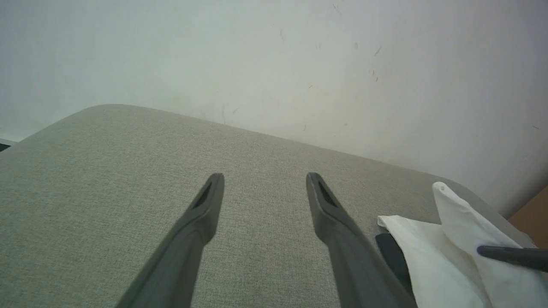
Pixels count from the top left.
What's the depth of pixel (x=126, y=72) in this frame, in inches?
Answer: 23.6 inches from the camera.
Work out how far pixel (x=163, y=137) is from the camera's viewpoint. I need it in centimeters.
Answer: I'd estimate 39.5 centimeters.
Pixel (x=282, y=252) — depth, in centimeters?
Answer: 24.9 centimeters, roughly.
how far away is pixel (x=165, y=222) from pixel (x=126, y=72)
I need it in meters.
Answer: 0.552 meters
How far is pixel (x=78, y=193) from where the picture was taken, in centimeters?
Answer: 25.2 centimeters.
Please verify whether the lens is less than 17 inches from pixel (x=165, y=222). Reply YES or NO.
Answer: YES
